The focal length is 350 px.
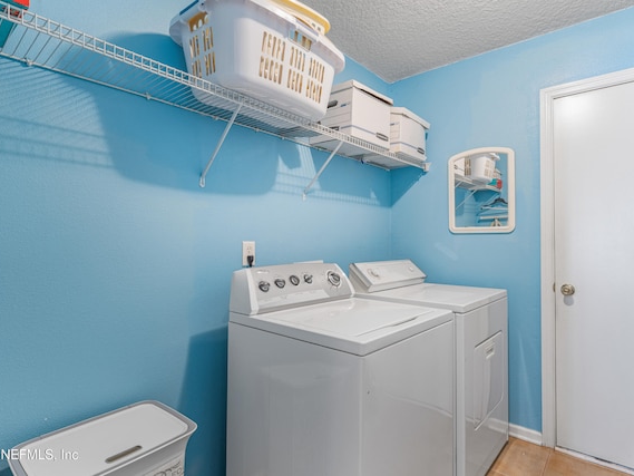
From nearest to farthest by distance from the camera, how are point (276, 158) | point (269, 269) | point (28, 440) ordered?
point (28, 440), point (269, 269), point (276, 158)

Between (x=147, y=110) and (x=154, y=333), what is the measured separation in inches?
35.5

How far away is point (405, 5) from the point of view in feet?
6.03

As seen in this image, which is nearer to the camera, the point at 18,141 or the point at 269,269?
the point at 18,141

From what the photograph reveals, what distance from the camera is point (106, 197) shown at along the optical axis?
127 centimetres

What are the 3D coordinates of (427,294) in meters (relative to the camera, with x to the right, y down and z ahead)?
(0.62, 0.32, 1.96)

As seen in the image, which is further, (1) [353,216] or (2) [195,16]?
(1) [353,216]

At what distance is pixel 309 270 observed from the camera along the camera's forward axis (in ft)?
5.63

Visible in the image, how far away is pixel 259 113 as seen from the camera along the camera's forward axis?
1528mm

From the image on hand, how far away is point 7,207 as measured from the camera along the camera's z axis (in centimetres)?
106

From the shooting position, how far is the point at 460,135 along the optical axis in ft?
8.13

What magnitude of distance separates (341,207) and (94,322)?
1.55 meters

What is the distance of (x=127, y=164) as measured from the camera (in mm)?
1327

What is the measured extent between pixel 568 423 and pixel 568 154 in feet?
5.25

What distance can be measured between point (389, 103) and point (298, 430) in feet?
6.23

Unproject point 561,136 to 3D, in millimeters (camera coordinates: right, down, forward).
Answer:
(1477, -614, 2111)

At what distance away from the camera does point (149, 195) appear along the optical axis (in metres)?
1.39

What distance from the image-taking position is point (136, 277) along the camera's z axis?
1.34 m

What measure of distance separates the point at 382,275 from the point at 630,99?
165 centimetres

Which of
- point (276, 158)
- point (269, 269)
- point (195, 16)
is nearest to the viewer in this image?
point (195, 16)

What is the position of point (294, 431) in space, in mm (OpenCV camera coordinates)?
(-80, 697, 1243)

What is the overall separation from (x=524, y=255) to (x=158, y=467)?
2.22m

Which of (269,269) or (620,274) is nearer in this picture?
(269,269)
